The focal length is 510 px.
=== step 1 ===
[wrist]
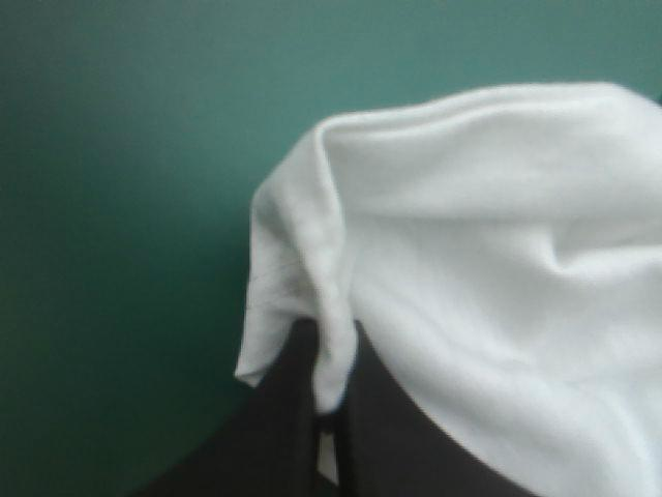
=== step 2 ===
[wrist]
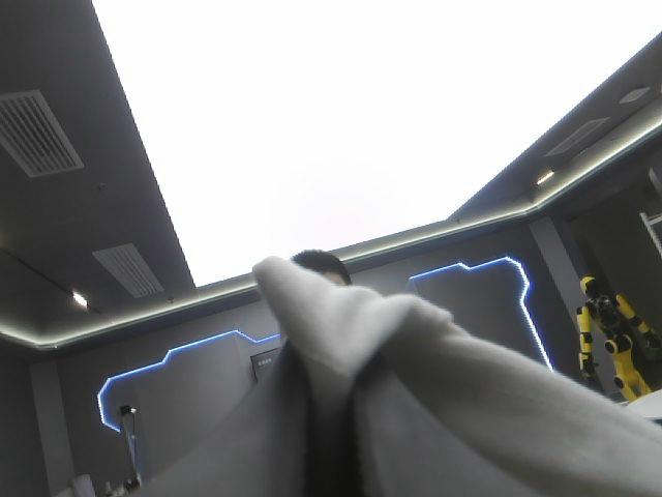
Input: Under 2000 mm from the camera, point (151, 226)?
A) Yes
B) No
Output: B
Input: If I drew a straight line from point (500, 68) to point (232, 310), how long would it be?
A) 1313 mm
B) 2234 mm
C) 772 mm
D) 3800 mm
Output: D
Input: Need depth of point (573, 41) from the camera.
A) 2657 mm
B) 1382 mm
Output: A
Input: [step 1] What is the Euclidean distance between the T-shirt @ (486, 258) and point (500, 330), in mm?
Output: 18 mm.
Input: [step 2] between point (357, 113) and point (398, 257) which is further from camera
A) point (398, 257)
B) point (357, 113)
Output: A
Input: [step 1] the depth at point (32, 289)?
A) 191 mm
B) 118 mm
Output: B
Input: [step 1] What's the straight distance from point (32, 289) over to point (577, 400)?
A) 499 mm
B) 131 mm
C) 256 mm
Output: B
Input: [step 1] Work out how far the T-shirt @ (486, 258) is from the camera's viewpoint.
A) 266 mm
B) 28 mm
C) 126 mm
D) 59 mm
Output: C
